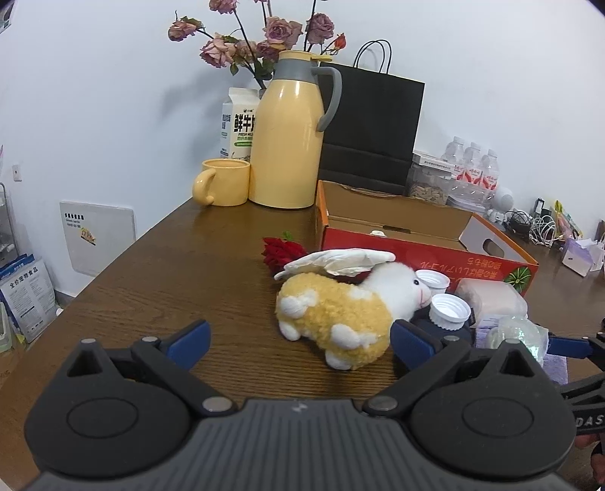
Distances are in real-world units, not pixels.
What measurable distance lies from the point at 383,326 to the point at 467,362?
117 millimetres

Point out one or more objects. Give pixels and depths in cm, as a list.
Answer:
- red rose [281,250]: 29.8 cm
- yellow thermos [289,132]: 47.0 cm

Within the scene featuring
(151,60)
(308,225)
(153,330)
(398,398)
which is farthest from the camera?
(151,60)

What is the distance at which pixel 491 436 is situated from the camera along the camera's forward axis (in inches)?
1.58

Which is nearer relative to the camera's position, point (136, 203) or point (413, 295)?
point (413, 295)

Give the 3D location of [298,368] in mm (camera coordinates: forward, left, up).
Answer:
(211, 2, -92)

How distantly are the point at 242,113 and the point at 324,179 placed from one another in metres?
0.24

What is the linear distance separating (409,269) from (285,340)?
130 mm

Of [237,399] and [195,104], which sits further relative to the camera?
[195,104]

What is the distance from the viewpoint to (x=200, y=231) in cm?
40.5

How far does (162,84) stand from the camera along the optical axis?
25.63 inches

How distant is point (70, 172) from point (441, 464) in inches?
47.49

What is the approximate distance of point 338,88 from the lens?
0.43m

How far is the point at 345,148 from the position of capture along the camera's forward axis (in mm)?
617

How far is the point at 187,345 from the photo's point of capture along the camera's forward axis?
110 millimetres

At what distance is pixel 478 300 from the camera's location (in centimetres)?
26.7

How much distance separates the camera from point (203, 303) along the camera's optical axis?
10.46 inches

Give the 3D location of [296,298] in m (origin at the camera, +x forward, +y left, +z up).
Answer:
(0.216, 0.003, -0.036)
